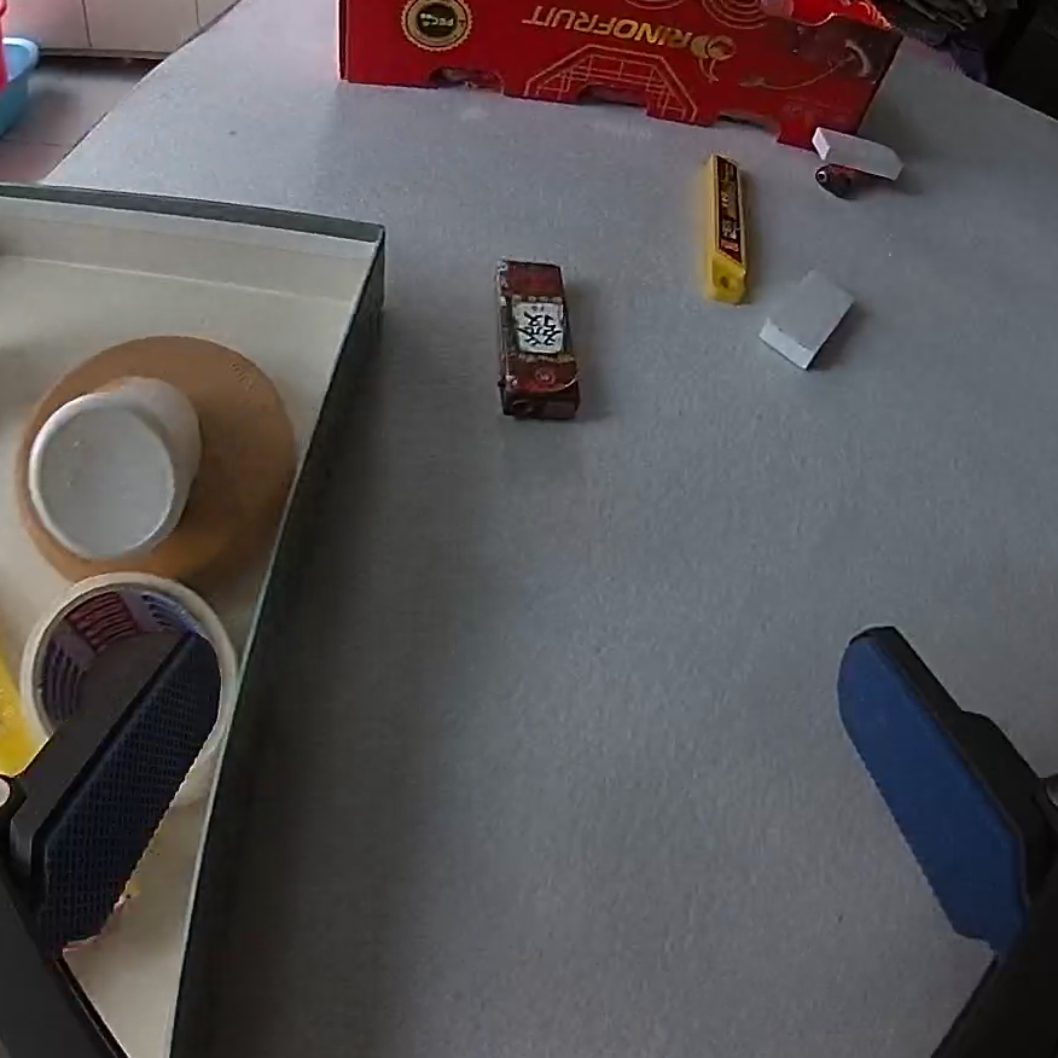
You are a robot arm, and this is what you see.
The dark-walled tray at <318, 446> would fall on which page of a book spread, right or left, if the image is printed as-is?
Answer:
Left.
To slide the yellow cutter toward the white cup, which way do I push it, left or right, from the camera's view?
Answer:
Left.
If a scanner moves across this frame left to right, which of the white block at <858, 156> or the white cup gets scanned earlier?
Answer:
The white cup.
